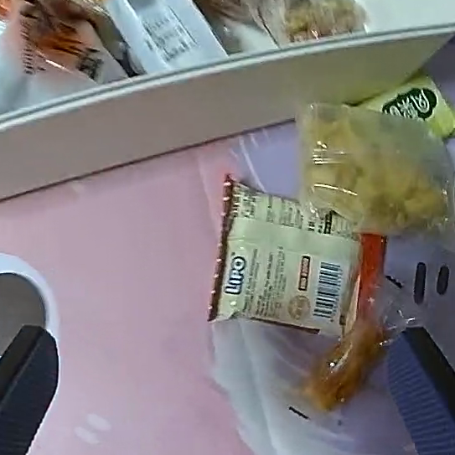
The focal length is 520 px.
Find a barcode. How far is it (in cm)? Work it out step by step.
Location: (329, 273)
Edges: (325, 318), (332, 262)
Apparent size = sqrt((332 - 325)**2 + (318 - 262)**2) = 56 px
True size ~ 2.7 cm
Distance from the camera = focal length * true size / apparent size = 520 * 2.7 / 56 = 25.1 cm
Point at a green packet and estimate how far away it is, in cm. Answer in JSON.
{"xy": [418, 99], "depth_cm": 27.5}
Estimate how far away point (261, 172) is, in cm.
26.9
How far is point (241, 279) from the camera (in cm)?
23.4
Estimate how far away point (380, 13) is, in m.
0.291
